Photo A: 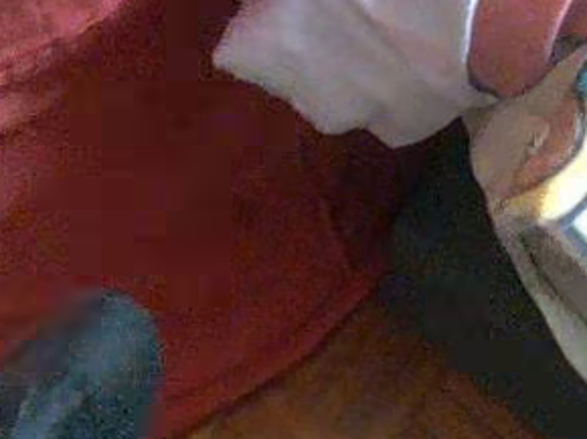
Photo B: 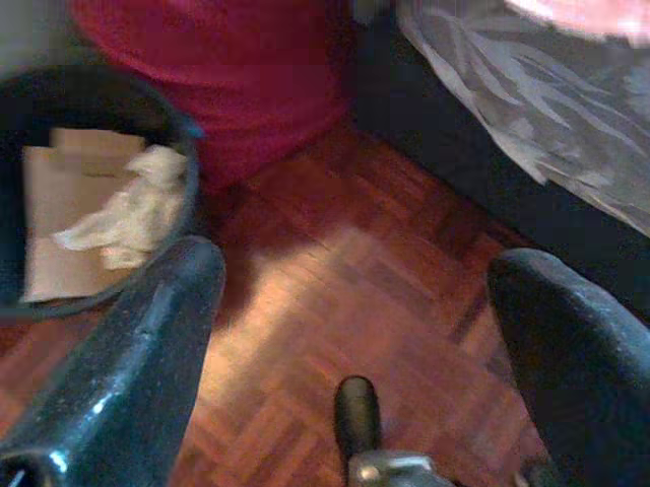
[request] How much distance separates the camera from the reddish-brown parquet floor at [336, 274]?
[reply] approx. 72.9 cm
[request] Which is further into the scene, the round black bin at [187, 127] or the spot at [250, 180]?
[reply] the spot at [250, 180]
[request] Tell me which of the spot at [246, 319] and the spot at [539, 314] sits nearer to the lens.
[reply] the spot at [539, 314]
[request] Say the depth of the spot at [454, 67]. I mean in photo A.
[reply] approx. 29.4 cm
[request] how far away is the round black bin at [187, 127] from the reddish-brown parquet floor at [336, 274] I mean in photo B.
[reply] approx. 34.6 cm
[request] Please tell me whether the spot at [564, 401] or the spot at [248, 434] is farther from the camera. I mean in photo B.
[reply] the spot at [248, 434]
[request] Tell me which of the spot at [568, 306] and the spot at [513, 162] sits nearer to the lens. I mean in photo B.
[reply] the spot at [568, 306]
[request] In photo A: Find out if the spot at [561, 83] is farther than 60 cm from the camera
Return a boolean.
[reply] false
